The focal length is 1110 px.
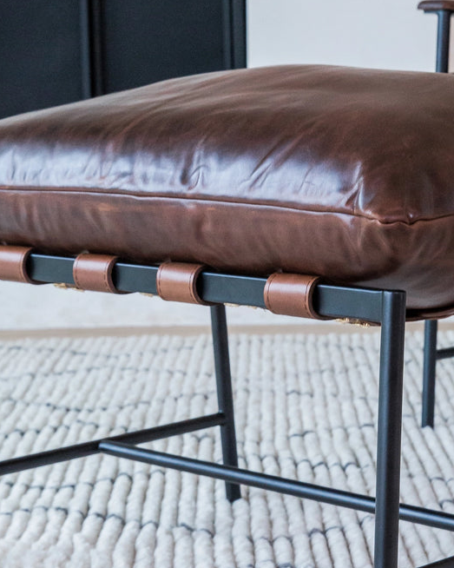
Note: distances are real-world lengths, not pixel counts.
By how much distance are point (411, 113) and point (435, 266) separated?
0.11 m

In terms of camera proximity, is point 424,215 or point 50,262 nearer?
point 424,215

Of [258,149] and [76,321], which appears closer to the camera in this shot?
[258,149]

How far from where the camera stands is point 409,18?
248cm

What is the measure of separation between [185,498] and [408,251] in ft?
2.24

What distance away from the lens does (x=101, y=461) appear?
1463 millimetres

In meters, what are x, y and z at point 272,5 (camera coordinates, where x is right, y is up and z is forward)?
(0.10, 0.63, 2.51)

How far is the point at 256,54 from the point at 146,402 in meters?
1.06

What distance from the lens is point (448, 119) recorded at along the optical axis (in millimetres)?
777

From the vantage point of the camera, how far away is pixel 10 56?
261 cm

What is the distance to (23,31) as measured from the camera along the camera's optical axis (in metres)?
2.60

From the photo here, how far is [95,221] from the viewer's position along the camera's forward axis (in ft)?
2.95

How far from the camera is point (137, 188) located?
0.85 meters

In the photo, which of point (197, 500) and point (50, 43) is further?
point (50, 43)

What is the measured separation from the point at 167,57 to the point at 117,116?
1.73 meters

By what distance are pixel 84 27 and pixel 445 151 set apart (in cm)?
196

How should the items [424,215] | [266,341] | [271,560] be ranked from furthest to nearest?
[266,341]
[271,560]
[424,215]

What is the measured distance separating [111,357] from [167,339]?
0.17 m

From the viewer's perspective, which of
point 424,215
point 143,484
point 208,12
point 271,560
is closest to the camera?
point 424,215

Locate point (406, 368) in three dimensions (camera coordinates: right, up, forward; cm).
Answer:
(31, -15, 192)

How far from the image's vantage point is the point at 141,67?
2.62m

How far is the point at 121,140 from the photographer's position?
0.88 metres

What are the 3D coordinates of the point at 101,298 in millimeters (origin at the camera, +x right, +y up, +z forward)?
(-273, -30, 2460)
